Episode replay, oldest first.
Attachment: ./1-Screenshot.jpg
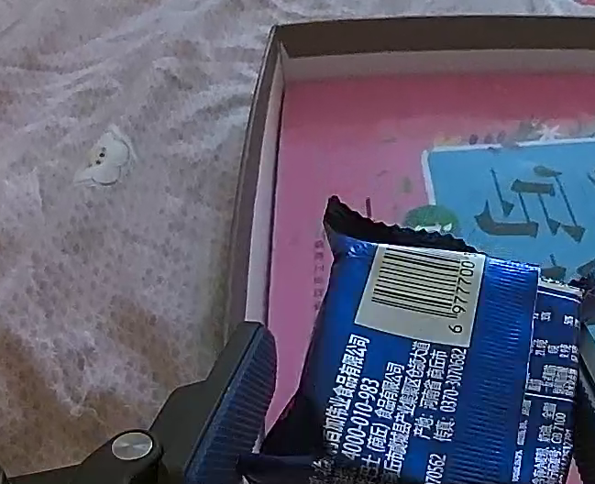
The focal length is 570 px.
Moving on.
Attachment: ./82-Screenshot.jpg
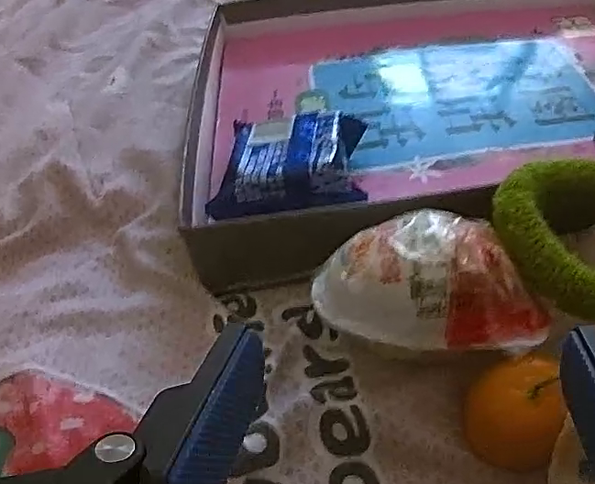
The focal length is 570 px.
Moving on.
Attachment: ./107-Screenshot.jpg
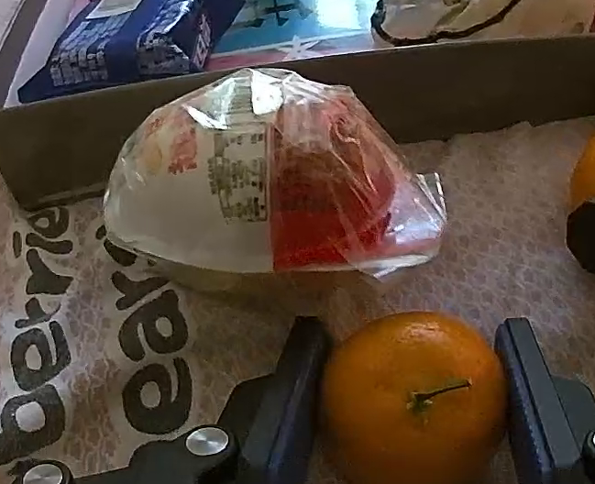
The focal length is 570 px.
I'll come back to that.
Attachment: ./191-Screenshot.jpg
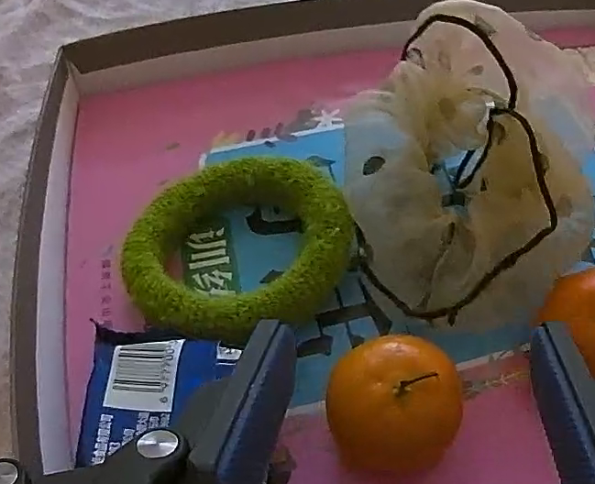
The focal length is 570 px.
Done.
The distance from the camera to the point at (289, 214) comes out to 21.2 centimeters.
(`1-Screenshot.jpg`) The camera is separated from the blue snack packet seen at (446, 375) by 9.5 centimeters.
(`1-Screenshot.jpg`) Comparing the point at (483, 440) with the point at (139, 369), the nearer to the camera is the point at (483, 440).
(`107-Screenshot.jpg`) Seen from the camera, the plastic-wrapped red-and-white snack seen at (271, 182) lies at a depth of 10.9 centimeters.
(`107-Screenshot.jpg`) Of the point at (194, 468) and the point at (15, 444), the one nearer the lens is the point at (194, 468).
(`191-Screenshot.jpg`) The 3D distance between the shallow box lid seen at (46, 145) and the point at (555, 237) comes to 18.9 centimeters.
